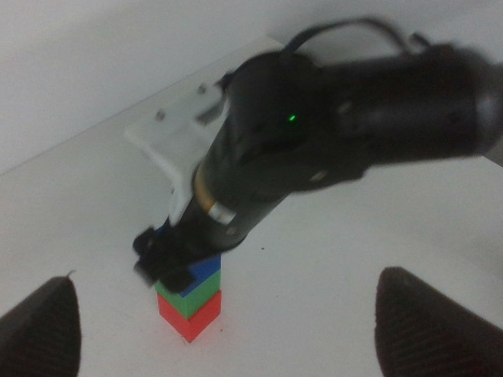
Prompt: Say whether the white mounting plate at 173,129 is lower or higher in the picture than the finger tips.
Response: In the picture, the white mounting plate at 173,129 appears higher than the finger tips.

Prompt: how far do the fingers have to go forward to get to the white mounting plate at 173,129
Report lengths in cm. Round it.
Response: Close to 24 centimeters.

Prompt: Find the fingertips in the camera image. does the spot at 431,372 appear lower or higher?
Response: In the camera image, the spot at 431,372 appears lower than the fingertips.

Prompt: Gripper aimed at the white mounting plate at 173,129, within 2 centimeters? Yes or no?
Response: no

